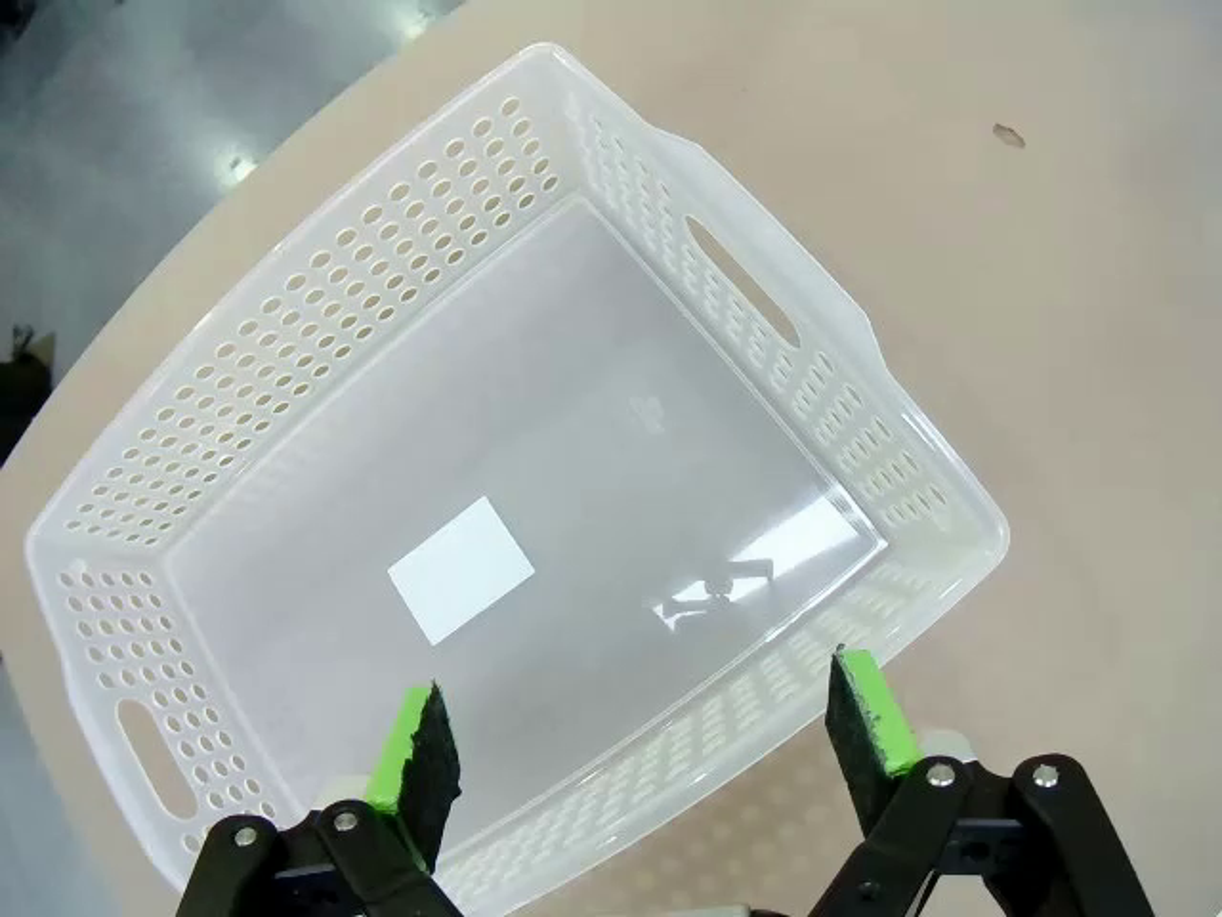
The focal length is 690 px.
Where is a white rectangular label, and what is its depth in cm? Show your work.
Pixel: (461, 570)
Edge pixels: (434, 535), (486, 608)
Size in the image = √((486 − 434)² + (608 − 535)²) = 90 px
True size ≈ 3.4 cm
Depth = focal length × true size / size in the image = 690 × 3.4 / 90 = 26.1 cm
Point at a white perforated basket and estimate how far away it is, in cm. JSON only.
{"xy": [342, 287], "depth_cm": 23.2}
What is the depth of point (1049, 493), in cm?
22.2
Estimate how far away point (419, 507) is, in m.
0.259
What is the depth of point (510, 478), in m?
0.255
